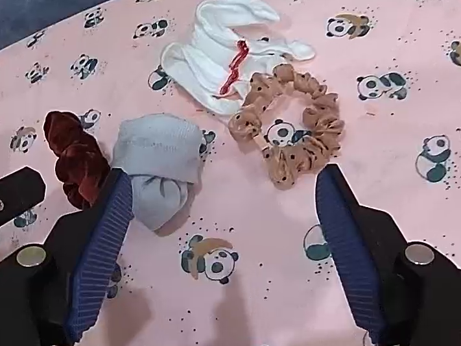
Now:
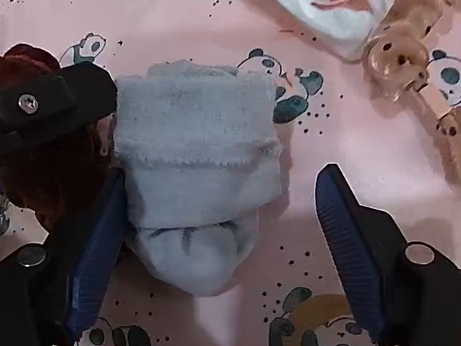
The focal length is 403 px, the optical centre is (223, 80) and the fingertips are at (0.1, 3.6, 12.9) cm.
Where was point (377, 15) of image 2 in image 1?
[241, 102]
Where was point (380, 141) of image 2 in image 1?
[240, 164]
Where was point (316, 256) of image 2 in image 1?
[206, 220]
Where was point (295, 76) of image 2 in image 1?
[202, 134]
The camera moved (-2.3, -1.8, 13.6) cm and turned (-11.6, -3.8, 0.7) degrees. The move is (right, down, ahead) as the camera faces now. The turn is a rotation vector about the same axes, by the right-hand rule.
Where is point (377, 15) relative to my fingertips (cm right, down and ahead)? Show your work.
Same point in image 1: (241, 102)
Lens distortion: too large to triangulate
Estimated depth ≈ 13.0 cm
Right of the camera ≈ 5.3 cm
Down from the camera ≈ -2.2 cm
Offset = (right, down, depth) - fingertips = (5.3, -2.2, 13.0) - (0.1, 3.6, 12.9) = (5.2, -5.8, 0.1) cm
Between the fingers? no
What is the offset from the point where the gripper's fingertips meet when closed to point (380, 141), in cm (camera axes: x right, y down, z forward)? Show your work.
Same point in image 1: (240, 164)
Lens distortion: too large to triangulate
Estimated depth ≈ 12.2 cm
Right of the camera ≈ 5.0 cm
Down from the camera ≈ 1.9 cm
Offset = (right, down, depth) - fingertips = (5.0, 1.9, 12.2) - (0.1, 3.6, 12.9) = (4.9, -1.7, -0.7) cm
Between the fingers? no
